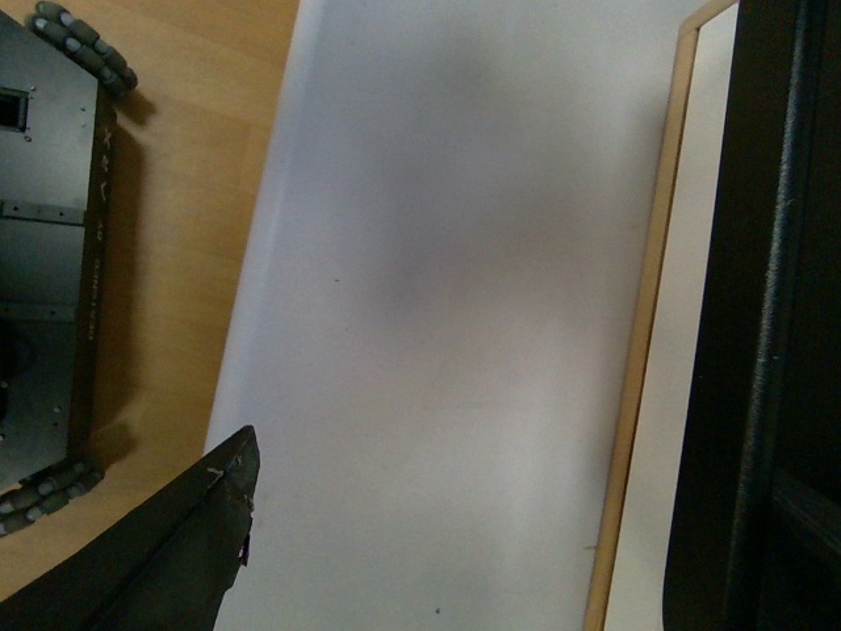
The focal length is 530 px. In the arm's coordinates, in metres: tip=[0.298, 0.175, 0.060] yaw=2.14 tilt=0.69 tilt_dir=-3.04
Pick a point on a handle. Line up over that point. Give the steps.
Handle: pixel (769, 317)
Spot straight below the gripper: (331, 397)
Gap right in the picture ≈ 0.038 m
Gap up in the picture ≈ 0.023 m
Picture right, in the arm's axes = (cos(yaw), sin(yaw)) = (cos(2.14), sin(2.14)) = (-0.539, 0.842)
Picture up, in the arm's axes = (-sin(yaw), cos(yaw)) = (-0.842, -0.539)
Move = gap right * picture right + gap up * picture up = 0.038 * (-0.539, 0.842) + 0.023 * (-0.842, -0.539) = (-0.040, 0.020) m
Goal = tip + move = (0.298, 0.175) + (-0.040, 0.020) = (0.258, 0.195) m
Length of the move = sqrt((-0.040)^2 + 0.020^2) = 0.045 m
Lined up before moving (within 0.02 m)? 0.045 >= 0.02, so no
